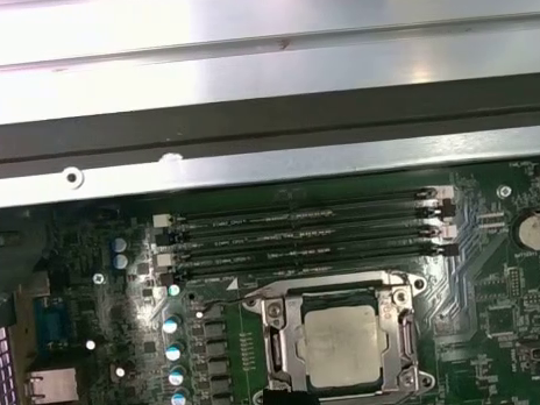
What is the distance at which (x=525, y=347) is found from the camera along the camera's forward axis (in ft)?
0.83

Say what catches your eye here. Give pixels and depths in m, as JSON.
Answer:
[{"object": "small square silvery-grey cpu", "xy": [343, 346], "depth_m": 0.248}]

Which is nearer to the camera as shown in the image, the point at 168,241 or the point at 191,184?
the point at 191,184

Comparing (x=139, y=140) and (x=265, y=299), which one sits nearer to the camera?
(x=139, y=140)

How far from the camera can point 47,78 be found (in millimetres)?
281

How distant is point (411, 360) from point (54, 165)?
0.22 meters

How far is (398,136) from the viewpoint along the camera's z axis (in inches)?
4.25

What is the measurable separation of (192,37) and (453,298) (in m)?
0.22

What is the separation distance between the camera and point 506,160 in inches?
4.36

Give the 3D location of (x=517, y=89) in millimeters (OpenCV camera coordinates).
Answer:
(57, -26, 109)

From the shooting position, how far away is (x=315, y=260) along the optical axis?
25.5 centimetres

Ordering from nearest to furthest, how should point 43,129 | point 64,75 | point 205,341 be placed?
point 43,129 → point 205,341 → point 64,75

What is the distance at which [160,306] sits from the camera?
0.25 m

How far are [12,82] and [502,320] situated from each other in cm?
32.1

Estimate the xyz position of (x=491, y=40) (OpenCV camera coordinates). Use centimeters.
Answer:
(13.6, -10.0, 29.0)

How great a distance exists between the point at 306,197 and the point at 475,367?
13.8 cm

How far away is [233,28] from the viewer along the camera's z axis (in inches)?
11.27

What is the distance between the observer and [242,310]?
0.26 m
